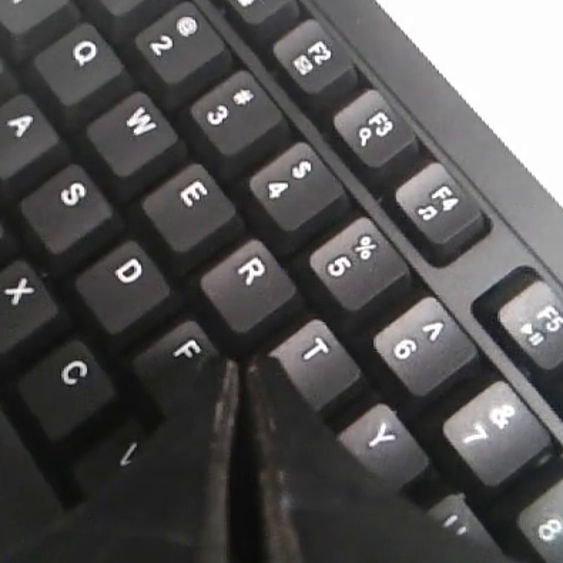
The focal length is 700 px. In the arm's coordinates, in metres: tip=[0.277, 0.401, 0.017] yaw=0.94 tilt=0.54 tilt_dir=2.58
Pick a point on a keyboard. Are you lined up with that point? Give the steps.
Keyboard: pixel (83, 167)
Going straight down, the gripper lands at: (239, 442)
Offset right in the image ≈ -0.033 m
Offset up in the image ≈ 0.053 m
Image right, in the arm's axes = (cos(yaw), sin(yaw)) = (cos(0.94), sin(0.94)) = (0.590, 0.808)
Image up, in the arm's axes = (-sin(yaw), cos(yaw)) = (-0.808, 0.590)
Move = offset right × image right + offset up × image up = -0.033 × (0.590, 0.808) + 0.053 × (-0.808, 0.590) = (-0.062, 0.005) m
New position = tip + move = (0.277, 0.401) + (-0.062, 0.005) = (0.215, 0.406) m
Distance to move = √((-0.062)² + 0.005²) = 0.062 m
Lined up (within 0.02 m)? 0.062 ≥ 0.02, so no
